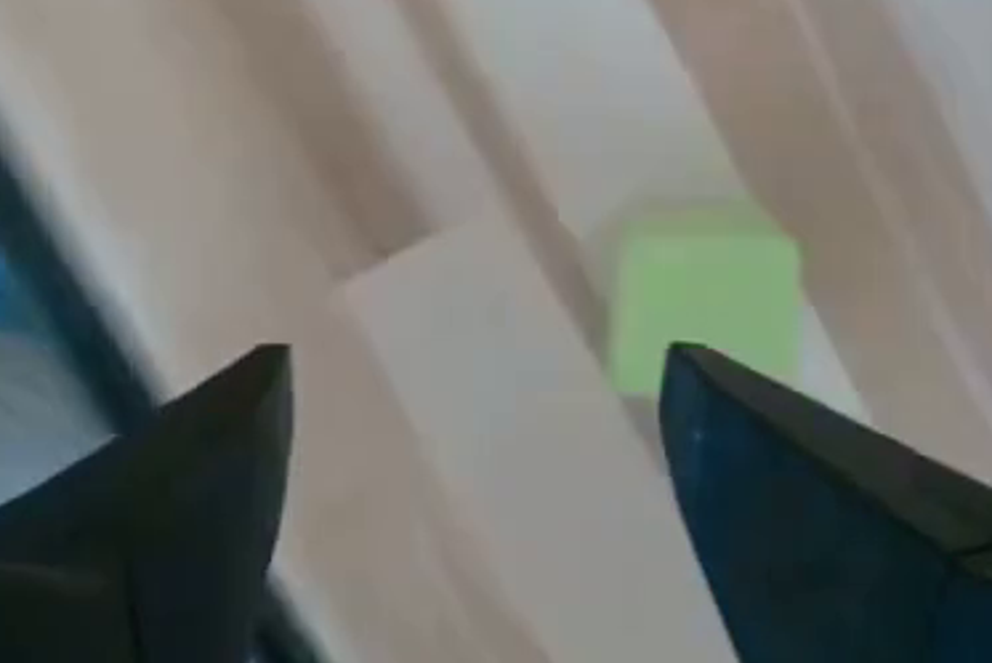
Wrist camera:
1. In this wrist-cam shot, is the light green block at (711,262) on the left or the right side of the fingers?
right
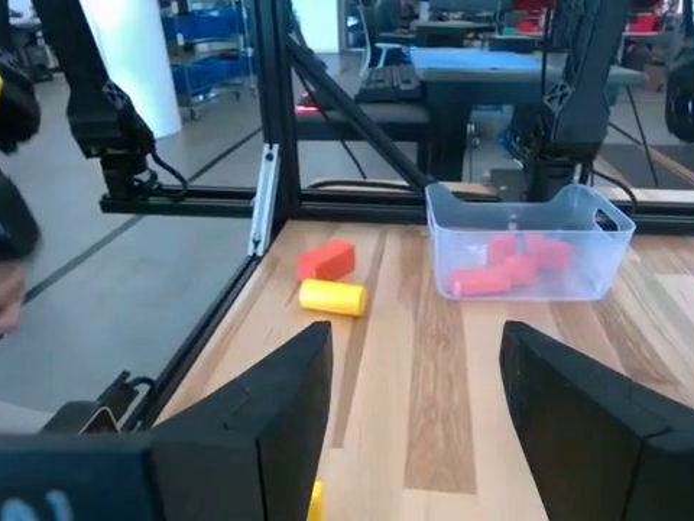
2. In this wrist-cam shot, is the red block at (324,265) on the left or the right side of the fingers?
left
